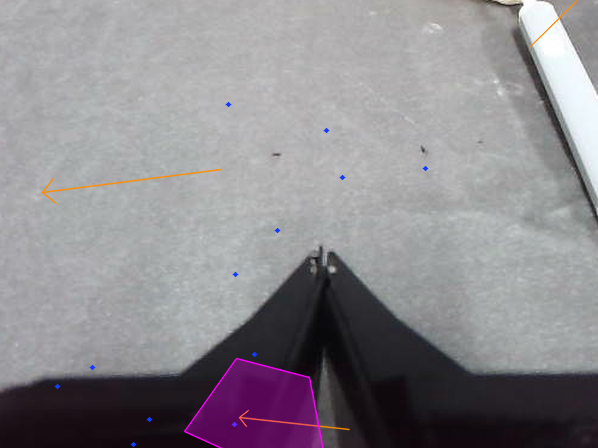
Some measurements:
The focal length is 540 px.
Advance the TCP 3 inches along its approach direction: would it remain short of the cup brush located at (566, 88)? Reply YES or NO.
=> YES.
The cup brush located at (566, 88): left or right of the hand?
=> Right.
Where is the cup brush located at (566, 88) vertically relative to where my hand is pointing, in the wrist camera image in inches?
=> 0.5 inches up.
